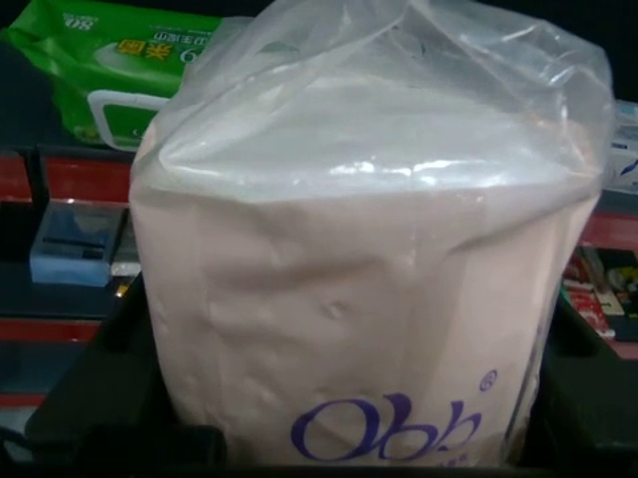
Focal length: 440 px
Who is nearer to the camera, the spot at pixel <75, 125> or the spot at pixel <64, 336>?
Answer: spot at pixel <75, 125>
Is the spot at pixel <593, 280> further back in the scene than the spot at pixel <49, 324>? Yes or no?
Answer: Yes.
Kindly provide the distance between the spot at pixel <130, 262> and the spot at pixel <83, 64>. (in cm)
Answer: 48.6
Of the two, the spot at pixel <83, 64> and the spot at pixel <87, 283>, which is closest to the camera?
Answer: spot at pixel <83, 64>
